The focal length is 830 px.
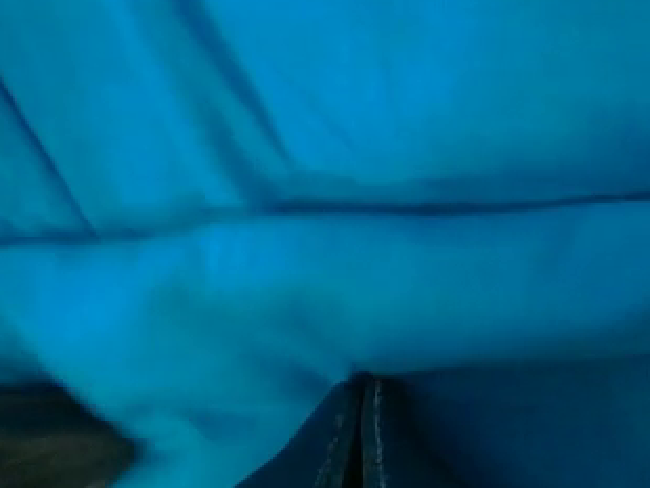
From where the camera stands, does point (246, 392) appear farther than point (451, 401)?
Yes

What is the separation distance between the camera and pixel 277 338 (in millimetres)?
140

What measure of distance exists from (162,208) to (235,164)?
0.80 inches

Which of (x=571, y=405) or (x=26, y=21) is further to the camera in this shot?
(x=26, y=21)

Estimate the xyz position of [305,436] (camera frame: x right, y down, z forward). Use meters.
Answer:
(-0.003, 0.027, 0.113)

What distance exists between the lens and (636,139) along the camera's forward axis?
0.106 m

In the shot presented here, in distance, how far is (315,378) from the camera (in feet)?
0.472

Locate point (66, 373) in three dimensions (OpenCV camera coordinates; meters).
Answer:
(-0.050, 0.026, 0.165)

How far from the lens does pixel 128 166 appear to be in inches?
6.02

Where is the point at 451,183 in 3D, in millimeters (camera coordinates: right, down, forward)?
(19, -9, 121)

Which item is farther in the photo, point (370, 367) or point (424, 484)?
point (370, 367)

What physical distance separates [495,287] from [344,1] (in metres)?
0.046

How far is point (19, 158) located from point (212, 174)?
0.153ft

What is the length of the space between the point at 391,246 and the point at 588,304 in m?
0.031

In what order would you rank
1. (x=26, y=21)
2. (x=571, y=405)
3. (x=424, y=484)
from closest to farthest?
(x=424, y=484) → (x=571, y=405) → (x=26, y=21)

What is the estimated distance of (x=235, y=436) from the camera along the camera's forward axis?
0.537ft

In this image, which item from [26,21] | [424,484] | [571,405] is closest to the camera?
[424,484]

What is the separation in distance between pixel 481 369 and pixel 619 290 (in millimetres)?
29

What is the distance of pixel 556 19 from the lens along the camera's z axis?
0.343ft

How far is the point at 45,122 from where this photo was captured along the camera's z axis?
0.160 metres

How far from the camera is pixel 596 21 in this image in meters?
0.102

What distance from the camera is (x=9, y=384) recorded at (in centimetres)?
18.6
